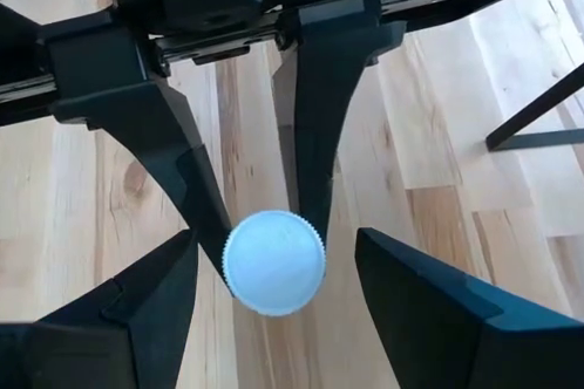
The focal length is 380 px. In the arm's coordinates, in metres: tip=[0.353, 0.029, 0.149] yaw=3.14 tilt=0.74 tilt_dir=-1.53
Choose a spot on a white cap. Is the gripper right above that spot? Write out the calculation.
White cap: at (273, 263)
Going straight down, the gripper lands at: (284, 242)
Offset right in the image ≈ -0.003 m
Offset up in the image ≈ -0.007 m
Image right, in the arm's axes = (cos(yaw), sin(yaw)) = (cos(3.14), sin(3.14)) = (-1.000, 0.002)
Image up, in the arm's axes = (-sin(yaw), cos(yaw)) = (-0.002, -1.000)
Move = offset right * image right + offset up * image up = -0.003 * (-1.000, 0.002) + (-0.007) * (-0.002, -1.000) = (0.003, 0.007) m
Target = tip + move = (0.353, 0.029) + (0.003, 0.007) = (0.356, 0.036) m
Length of the move = sqrt(0.003^2 + 0.007^2) = 0.008 m
Lined up (within 0.02 m)? 0.008 < 0.02, so yes
